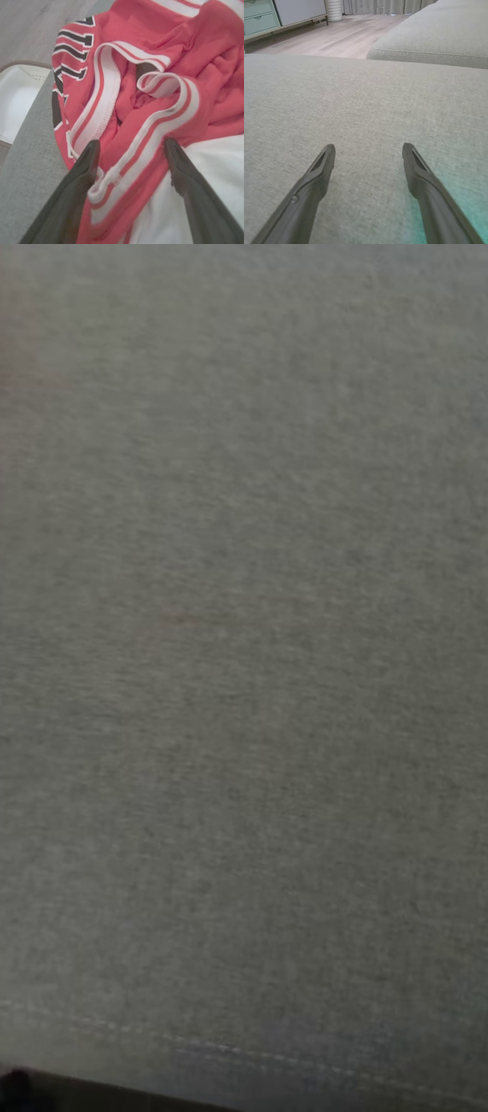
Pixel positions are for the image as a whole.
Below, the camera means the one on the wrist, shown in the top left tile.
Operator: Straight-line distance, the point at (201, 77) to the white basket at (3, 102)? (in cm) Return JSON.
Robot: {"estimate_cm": 57.3}
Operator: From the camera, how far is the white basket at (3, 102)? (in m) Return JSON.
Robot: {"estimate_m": 0.511}
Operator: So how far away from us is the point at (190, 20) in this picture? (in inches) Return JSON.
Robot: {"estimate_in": 4.7}
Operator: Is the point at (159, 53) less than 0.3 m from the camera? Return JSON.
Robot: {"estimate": true}
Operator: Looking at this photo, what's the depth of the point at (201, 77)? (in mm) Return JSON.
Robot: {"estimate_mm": 112}
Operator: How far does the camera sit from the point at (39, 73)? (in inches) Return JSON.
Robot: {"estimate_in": 20.4}
